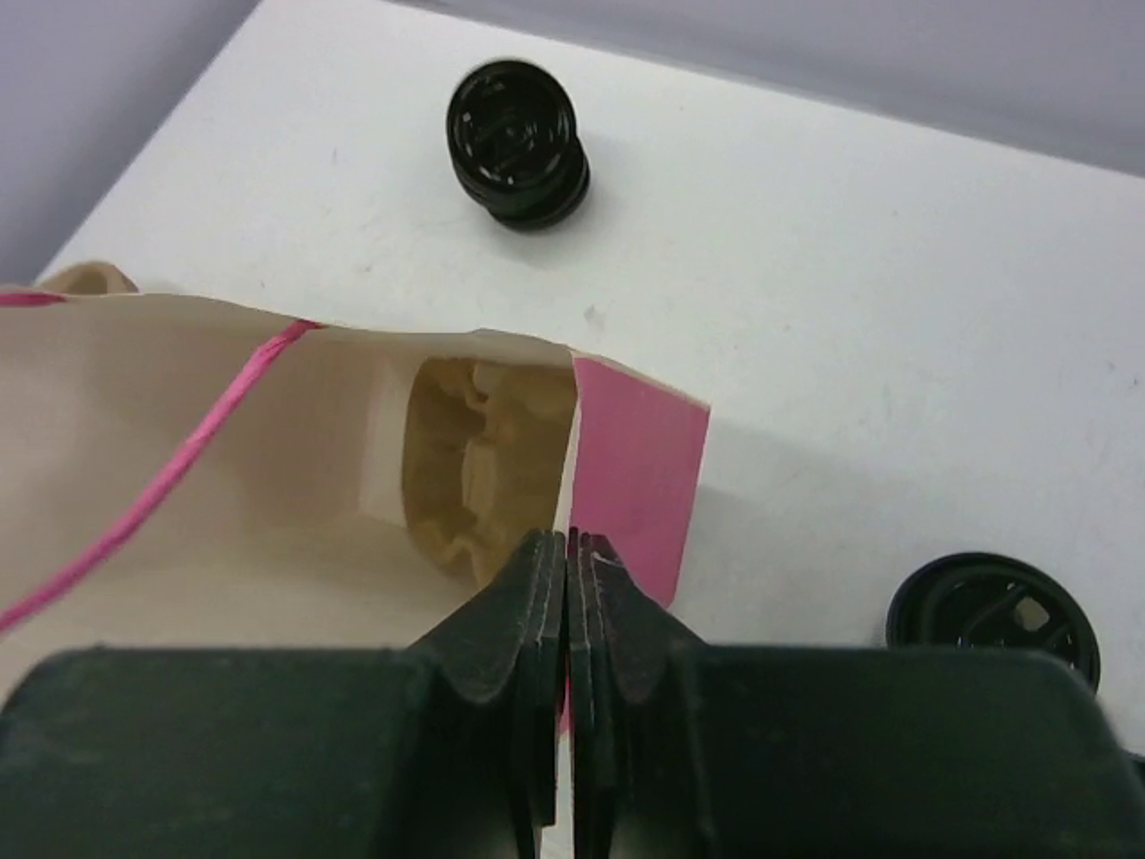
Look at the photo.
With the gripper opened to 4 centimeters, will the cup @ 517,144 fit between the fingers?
No
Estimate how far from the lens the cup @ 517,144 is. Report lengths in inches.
19.3 inches
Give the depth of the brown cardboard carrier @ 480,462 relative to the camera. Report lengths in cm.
29.8 centimeters
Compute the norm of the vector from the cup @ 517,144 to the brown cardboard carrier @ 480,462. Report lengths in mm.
287 millimeters
